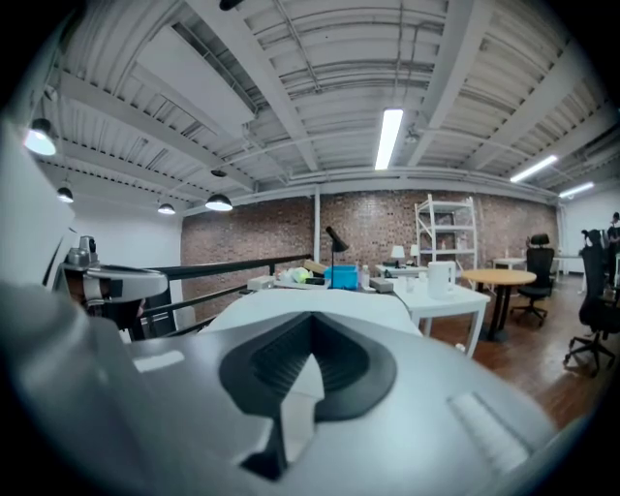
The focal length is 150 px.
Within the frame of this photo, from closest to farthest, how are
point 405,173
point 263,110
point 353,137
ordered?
point 263,110 < point 353,137 < point 405,173

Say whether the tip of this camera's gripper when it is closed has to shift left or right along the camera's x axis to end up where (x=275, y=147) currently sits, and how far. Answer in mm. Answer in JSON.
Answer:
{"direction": "left", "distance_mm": 535}

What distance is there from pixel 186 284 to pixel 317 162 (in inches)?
254.34

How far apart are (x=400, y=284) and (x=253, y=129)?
2840 mm

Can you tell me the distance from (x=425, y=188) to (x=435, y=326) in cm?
271.1

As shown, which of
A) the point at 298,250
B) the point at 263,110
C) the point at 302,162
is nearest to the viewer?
the point at 263,110

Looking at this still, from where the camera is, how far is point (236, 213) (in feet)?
13.333

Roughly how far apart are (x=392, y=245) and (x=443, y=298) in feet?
7.415

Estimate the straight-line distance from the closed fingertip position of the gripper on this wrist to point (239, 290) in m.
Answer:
1.302

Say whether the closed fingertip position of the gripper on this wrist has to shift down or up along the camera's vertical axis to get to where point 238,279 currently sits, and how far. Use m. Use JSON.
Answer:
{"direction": "down", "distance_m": 1.039}

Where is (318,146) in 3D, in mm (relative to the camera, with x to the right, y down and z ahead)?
(108, -1777, 2461)

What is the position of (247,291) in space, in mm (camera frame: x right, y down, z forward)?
(-530, 406, 1102)

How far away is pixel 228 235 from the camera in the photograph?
13.466ft

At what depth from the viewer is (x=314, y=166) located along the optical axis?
2.698 m

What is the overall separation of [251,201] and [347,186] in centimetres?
263.5

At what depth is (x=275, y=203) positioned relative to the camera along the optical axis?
3.678 meters

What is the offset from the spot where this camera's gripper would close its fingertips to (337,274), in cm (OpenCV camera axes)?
(22.2, 23.1, 111.5)

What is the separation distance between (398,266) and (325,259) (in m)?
1.513

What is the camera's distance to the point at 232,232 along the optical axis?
404.8cm

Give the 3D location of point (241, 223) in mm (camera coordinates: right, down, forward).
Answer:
(-2049, -527, 3975)

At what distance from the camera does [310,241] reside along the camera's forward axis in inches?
130.94

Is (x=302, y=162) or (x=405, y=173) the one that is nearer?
(x=405, y=173)

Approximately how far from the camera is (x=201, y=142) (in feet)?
6.549

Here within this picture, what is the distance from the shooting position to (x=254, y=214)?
385.8cm

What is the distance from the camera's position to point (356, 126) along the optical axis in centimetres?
189.3

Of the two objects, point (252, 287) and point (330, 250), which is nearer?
point (252, 287)
